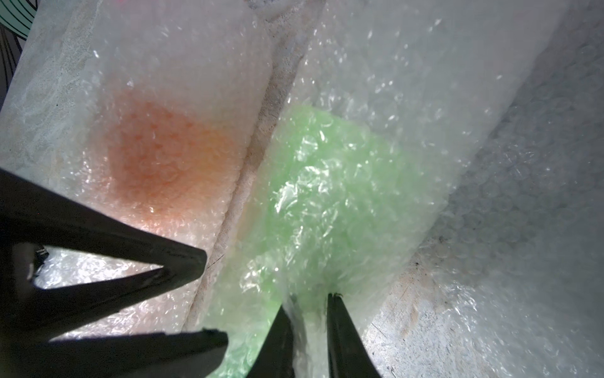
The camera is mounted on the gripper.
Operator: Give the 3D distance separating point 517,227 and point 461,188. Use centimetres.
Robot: 3.8cm
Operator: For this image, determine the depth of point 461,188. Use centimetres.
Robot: 14.6cm
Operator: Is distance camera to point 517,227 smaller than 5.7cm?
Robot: no
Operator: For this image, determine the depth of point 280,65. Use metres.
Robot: 0.184m
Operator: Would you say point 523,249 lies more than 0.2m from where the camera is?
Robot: no
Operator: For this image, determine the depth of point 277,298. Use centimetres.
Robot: 13.8cm
